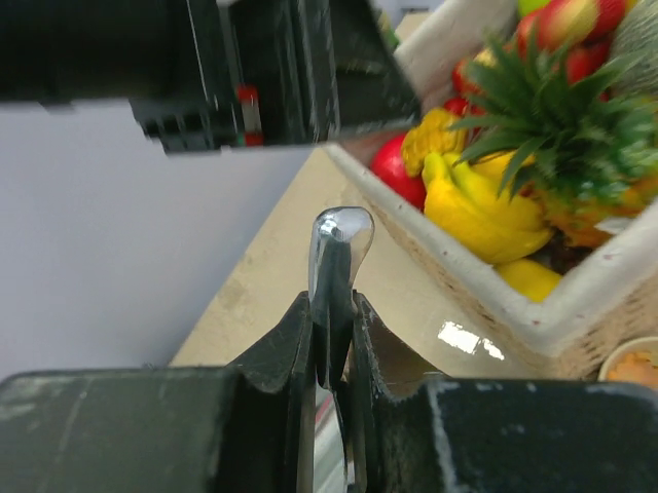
Is point (x=498, y=338) in excess of 470 millimeters from the lens? Yes or no?
no

Tell me the distance from the viewpoint to point (x=622, y=332). Give it in mm.
278 millimeters

what is distance between point (x=533, y=116) and point (x=299, y=405)
Give it in mm.
231 millimeters

How far does point (x=299, y=405) lie from the point of view of this shot? Give it in mm.
74 millimeters

Depth of point (x=533, y=116) from the viewer? Give it in mm.
237 millimeters

